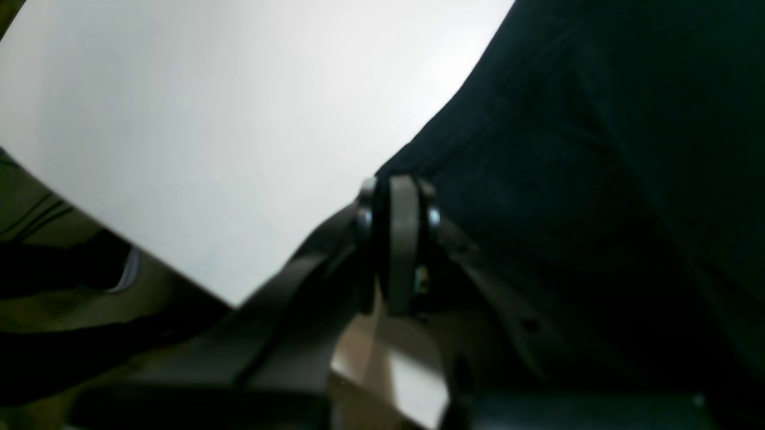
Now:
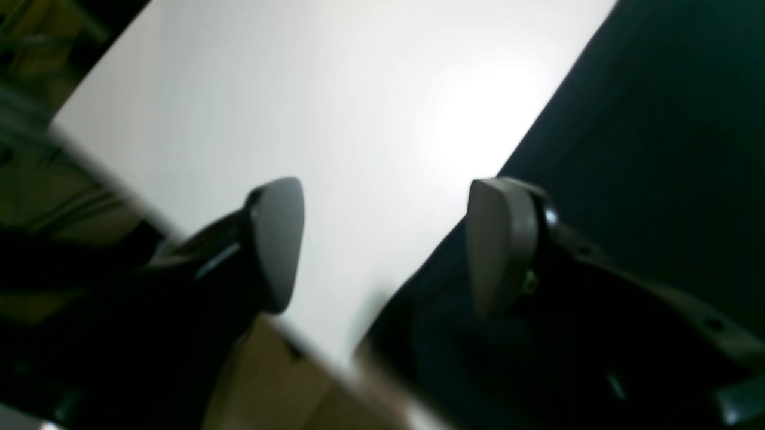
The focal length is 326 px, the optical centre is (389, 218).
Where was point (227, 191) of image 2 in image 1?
[140, 143]
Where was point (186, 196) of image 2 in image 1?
[90, 154]
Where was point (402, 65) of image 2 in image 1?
out of view
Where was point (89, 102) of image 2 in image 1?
out of view
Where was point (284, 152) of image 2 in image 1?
[208, 89]
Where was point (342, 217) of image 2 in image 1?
[288, 164]
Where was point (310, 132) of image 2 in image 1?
[240, 61]
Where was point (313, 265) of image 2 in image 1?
[255, 227]
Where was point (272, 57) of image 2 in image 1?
out of view
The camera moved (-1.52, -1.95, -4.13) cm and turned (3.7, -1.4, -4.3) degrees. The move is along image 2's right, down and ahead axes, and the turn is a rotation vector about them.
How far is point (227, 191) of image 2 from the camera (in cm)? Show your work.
In image 1: (140, 143)
Lens distortion: small
With the camera's turn undone = (140, 143) rotated by (-3.7, 1.4, 4.3) degrees = (161, 148)
Parallax in x = 161 - 227 = -66 px
Pixels from centre = 161 - 389 = -228 px
Depth = (focal length * move right - pixels from centre * move ahead) / parallax = (326 * (-1.52) - (-228) * (-4.13)) / (-66) = (-495.52 - 941.64) / (-66) = -1437.16 / (-66) = 21.8 cm
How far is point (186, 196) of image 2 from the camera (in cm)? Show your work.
In image 1: (90, 154)
Lens distortion: small
With the camera's turn undone = (90, 154) rotated by (-3.7, 1.4, 4.3) degrees = (113, 156)
Parallax in x = 113 - 186 = -73 px
Pixels from centre = 113 - 389 = -276 px
Depth = (focal length * move right - pixels from centre * move ahead) / parallax = (326 * (-1.52) - (-276) * (-4.13)) / (-73) = (-495.52 - 1139.88) / (-73) = -1635.4 / (-73) = 22.4 cm
